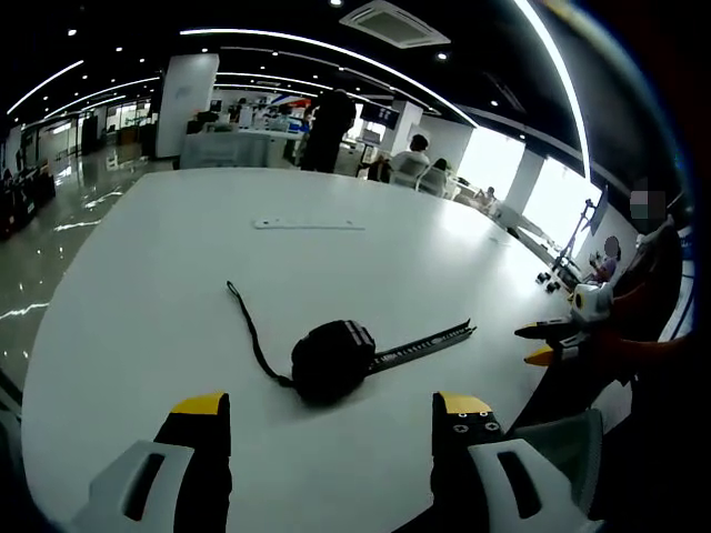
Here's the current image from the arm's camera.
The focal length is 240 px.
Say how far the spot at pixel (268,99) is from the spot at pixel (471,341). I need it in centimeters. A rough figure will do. 654 cm.
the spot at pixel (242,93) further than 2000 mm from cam Yes.
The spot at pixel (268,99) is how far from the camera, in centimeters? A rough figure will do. 439 cm.
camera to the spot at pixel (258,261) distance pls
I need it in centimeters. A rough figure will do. 40 cm.
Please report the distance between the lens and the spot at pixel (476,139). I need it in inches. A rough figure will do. 181 in.
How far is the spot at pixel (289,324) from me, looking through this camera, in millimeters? 311 mm.
